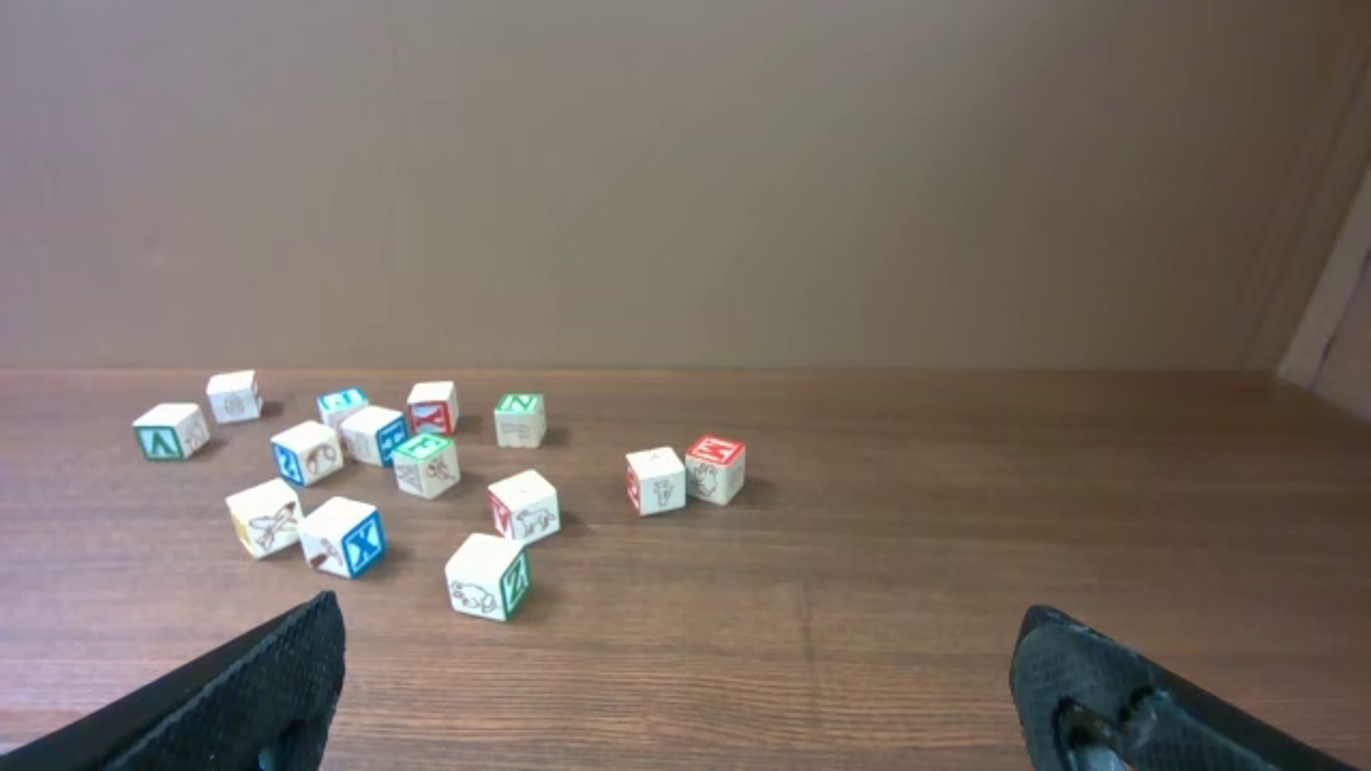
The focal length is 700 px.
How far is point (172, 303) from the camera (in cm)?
61.5
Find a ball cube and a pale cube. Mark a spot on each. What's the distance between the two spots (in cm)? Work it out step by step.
Ball cube: at (168, 429), depth ≈ 48.2 cm
Pale cube: at (264, 506), depth ≈ 39.1 cm
Difference in the image plane ≈ 12.8 cm
Depth difference = 48.2 − 39.1 = 9.1 cm
Distance = √(difference in the image plane² + depth difference²) = √(12.8² + 9.1²) = 15.7 cm
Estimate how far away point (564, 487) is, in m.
0.461
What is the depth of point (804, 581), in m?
0.378
